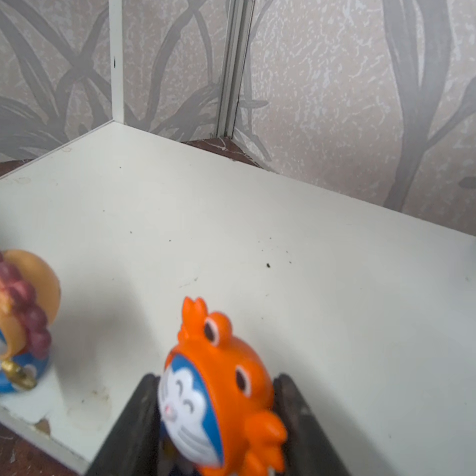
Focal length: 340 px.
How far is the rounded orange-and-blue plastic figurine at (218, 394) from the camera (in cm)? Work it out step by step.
Physical size ≈ 2.6 cm
Edge pixels: (164, 431), (263, 366)
Apparent size = √((263 - 164)² + (431 - 366)²) = 118 px
Distance from the camera = focal length · physical size / apparent size = 340 · 2.6 / 118 = 7.5 cm
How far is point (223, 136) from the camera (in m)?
0.75
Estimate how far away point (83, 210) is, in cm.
18.9
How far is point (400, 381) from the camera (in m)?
0.13
